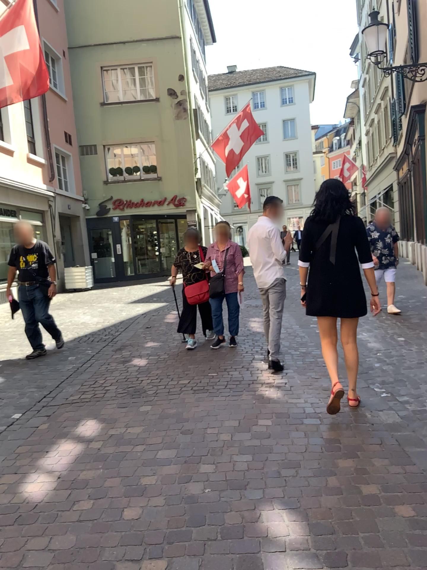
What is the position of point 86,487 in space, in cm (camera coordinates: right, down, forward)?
(-71, 114, 265)

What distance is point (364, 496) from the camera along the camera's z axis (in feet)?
7.81

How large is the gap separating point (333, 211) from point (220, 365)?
223 cm

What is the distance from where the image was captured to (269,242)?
15.9ft

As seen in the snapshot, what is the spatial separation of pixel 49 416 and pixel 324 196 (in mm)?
2788

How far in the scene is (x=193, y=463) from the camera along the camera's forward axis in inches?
111

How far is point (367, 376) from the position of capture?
14.2ft

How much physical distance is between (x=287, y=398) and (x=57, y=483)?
6.15ft

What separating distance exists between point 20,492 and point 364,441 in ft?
6.84

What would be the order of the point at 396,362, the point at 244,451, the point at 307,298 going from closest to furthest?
the point at 244,451 < the point at 307,298 < the point at 396,362

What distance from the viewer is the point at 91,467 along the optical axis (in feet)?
9.46

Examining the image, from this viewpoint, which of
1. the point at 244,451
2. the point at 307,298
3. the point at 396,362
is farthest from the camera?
the point at 396,362

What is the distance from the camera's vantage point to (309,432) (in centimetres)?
319

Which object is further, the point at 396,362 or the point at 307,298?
the point at 396,362

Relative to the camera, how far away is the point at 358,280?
11.4 feet

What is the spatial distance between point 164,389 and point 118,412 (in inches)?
22.9

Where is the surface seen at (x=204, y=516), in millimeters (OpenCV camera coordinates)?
(-47, 1120, 2283)

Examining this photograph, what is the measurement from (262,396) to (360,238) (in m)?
1.50

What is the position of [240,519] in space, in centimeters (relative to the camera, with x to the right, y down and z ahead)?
(12, 111, 225)

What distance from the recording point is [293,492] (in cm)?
245

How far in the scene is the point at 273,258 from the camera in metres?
4.84
